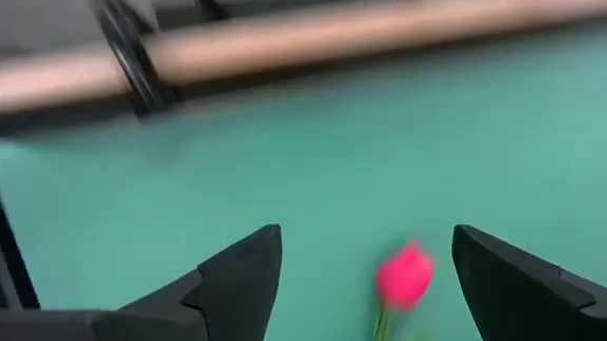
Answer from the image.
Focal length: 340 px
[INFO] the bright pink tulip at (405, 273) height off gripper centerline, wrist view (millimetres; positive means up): -96
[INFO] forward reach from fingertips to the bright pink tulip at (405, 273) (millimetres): 122
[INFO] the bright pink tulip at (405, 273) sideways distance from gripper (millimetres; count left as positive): -38
